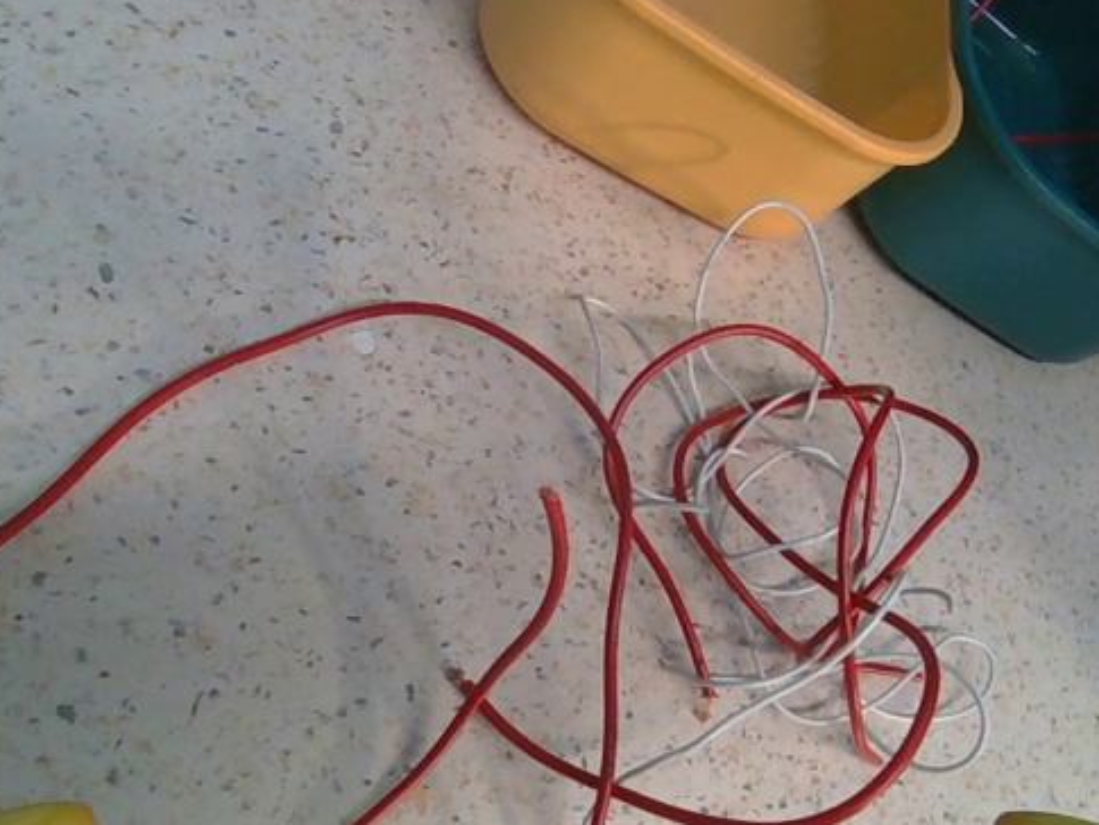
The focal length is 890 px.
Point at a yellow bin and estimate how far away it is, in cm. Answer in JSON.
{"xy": [726, 98], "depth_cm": 25.4}
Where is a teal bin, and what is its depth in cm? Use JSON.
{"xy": [1068, 250], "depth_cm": 30.4}
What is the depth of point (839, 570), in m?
0.254
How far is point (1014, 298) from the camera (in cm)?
32.7
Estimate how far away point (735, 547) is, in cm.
26.9
